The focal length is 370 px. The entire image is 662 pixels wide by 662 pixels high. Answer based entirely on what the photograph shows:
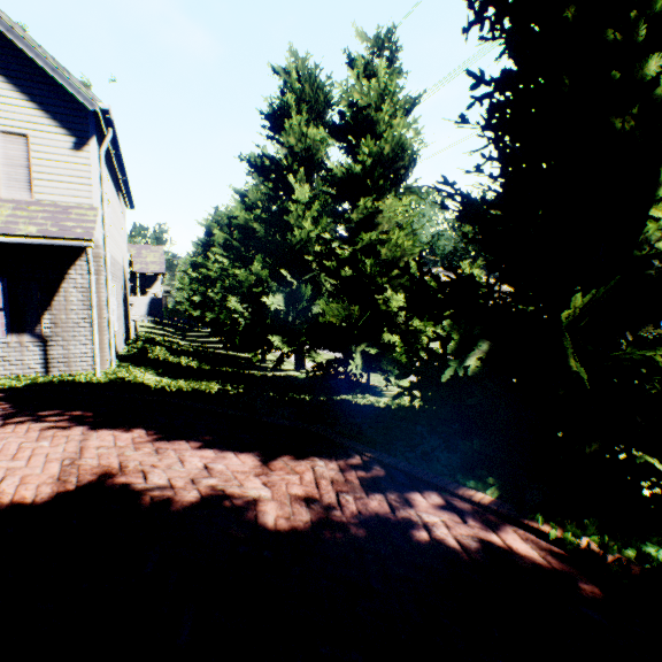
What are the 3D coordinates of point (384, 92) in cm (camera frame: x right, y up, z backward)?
(124, 559, -879)

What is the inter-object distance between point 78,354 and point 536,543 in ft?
35.7

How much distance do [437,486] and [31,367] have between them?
10464 millimetres

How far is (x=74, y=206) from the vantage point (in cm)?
941

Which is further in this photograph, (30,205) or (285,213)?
(285,213)

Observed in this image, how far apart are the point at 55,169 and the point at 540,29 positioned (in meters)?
10.6

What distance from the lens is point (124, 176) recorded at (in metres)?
14.0

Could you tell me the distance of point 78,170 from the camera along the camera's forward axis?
31.1 feet

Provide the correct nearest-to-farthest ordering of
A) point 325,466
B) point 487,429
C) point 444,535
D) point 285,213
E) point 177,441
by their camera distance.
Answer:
point 444,535, point 325,466, point 177,441, point 487,429, point 285,213

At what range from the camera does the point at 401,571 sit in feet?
8.76

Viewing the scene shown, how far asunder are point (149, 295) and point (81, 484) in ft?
184

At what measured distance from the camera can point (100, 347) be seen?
32.6 ft

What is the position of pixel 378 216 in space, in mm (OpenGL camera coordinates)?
(1197, 2893, -9422)

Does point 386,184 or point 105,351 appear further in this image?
point 105,351

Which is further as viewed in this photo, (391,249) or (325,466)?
(391,249)

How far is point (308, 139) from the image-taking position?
43.1 feet

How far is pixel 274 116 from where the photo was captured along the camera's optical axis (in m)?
13.9

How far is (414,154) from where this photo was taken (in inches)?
347

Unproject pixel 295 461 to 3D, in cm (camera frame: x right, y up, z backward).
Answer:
(-40, -149, -415)

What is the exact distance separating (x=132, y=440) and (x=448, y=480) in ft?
12.8

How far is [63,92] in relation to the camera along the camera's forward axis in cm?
923

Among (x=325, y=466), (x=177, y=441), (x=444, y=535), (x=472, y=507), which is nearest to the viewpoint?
(x=444, y=535)

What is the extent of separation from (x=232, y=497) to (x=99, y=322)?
8675 millimetres
